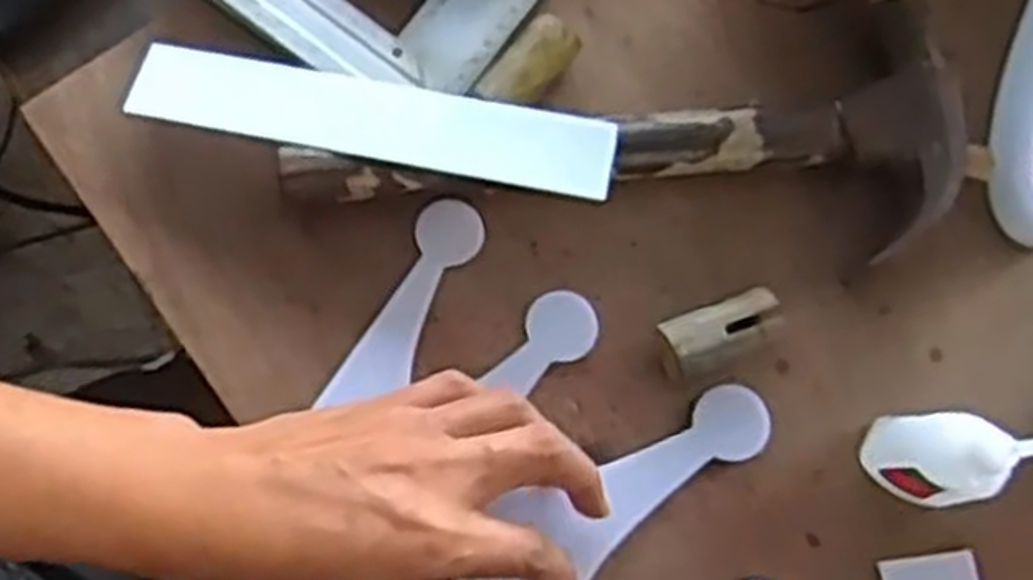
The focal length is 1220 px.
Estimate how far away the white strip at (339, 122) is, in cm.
52.3
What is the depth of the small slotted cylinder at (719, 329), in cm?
51.7
